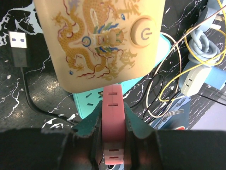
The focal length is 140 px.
**Determine the length of the black USB plug at (17, 43). Answer in centimetres. Roughly is fine. Say it as you would aloud.**
three centimetres

**Estimate depth: the black USB plug at (17, 43). Answer in centimetres. Roughly is fine. Say it as you would aloud.**
eleven centimetres

**If I'm looking through this camera, how far away is the teal socket block at (86, 101)? Answer in centimetres. Roughly is fine. Say it as you would aloud.**
seventeen centimetres

**distance from camera to the round power button at (141, 32)? Answer in centimetres. Roughly is fine. Say it as you would aloud.**
seven centimetres

**Where along the depth axis is the flat pink slotted block at (113, 102), counting from the camera? Answer in centimetres. Roughly is fine. Say it as you would aloud.**
eleven centimetres

